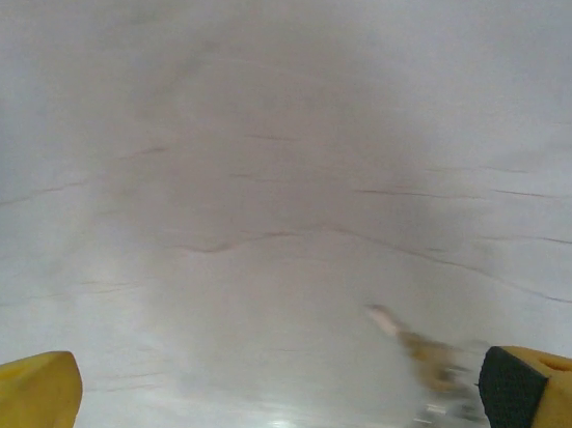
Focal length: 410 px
- Looking at this photo, what's the depth of the spot at column 230, row 398?
- about 17.3 centimetres
- Is the spot at column 342, row 18 more remote from the camera than the spot at column 61, row 293?
- nope
- closer to camera: the spot at column 384, row 158 or the spot at column 52, row 270?
- the spot at column 384, row 158
- What distance separates the brass key seen at column 429, row 369 from the camera?
- about 15.5 centimetres
- The spot at column 361, row 82 — depth?
- about 16.3 centimetres
- Looking at this photo, what's the depth of the spot at column 521, row 80?
- about 14.9 centimetres
